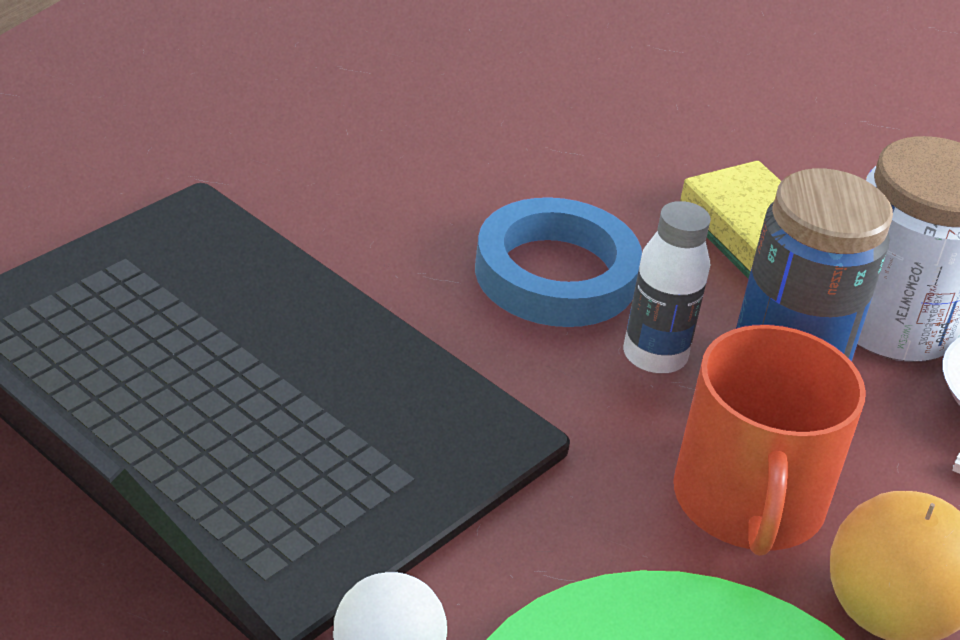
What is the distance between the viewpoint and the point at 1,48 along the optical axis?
1241mm

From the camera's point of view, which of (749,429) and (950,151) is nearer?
(749,429)

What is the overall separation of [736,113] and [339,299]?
407 millimetres

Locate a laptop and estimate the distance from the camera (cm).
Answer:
(253, 410), 94.3 cm

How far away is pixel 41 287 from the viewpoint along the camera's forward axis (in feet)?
3.316

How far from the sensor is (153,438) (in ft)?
3.010

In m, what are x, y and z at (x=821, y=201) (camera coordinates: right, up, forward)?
(0.196, 0.068, 0.929)

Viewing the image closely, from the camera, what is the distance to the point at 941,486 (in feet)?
3.177

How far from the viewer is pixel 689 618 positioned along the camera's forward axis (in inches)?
33.70

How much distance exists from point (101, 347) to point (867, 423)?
47.3 cm

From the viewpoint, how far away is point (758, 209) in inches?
44.27

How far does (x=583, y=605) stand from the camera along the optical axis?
0.853 m

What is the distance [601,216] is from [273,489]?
332 millimetres

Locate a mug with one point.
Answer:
[761, 458]

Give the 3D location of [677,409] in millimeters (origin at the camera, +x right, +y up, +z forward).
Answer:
(122, -55, 998)

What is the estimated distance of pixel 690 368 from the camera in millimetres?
1029

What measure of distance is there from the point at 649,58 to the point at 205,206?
1.386 ft

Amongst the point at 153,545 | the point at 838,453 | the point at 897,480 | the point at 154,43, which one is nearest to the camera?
the point at 153,545

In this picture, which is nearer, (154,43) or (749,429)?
(749,429)
